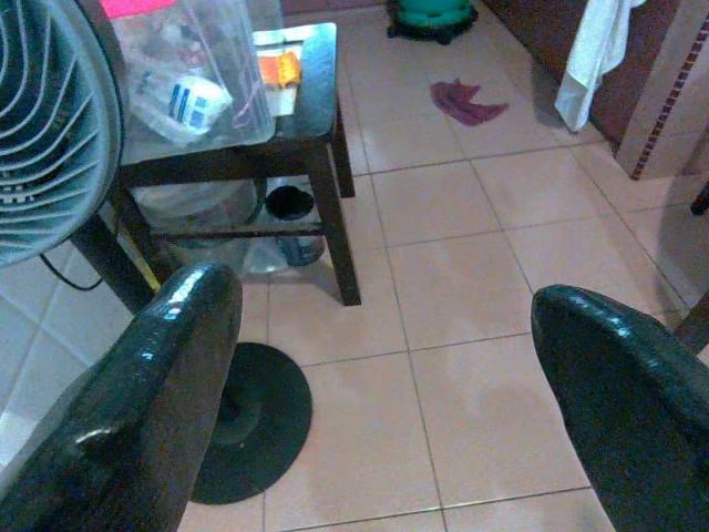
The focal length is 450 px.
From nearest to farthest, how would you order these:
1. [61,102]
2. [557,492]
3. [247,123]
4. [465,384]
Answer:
1. [61,102]
2. [247,123]
3. [557,492]
4. [465,384]

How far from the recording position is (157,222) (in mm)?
824

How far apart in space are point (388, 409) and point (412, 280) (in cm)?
27.7

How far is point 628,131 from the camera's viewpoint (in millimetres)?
1072

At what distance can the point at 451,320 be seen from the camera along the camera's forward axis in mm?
875

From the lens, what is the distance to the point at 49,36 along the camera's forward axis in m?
0.25

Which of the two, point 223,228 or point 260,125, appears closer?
point 260,125

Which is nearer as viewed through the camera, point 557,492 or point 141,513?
point 141,513

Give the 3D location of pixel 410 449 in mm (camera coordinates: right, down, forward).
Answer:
(88, 305, 741)

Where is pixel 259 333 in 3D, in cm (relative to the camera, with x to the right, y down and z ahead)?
(-19.7, 13.4, 89.4)

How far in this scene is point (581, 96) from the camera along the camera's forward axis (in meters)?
1.13

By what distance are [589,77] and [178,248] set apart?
1.02 m

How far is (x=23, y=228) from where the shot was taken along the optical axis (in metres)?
0.30

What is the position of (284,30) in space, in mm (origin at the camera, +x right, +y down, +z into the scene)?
(-133, -426, 799)

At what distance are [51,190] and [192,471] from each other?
11.76 inches

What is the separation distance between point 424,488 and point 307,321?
0.37m

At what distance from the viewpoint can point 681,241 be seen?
0.95 meters

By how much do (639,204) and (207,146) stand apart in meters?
0.96

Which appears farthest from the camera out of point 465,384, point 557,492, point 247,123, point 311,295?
point 311,295

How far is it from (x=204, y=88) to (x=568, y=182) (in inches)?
35.18

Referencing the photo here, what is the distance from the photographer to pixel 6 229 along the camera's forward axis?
0.30m

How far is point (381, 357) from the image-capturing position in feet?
2.76

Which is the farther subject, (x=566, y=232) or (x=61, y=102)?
(x=566, y=232)
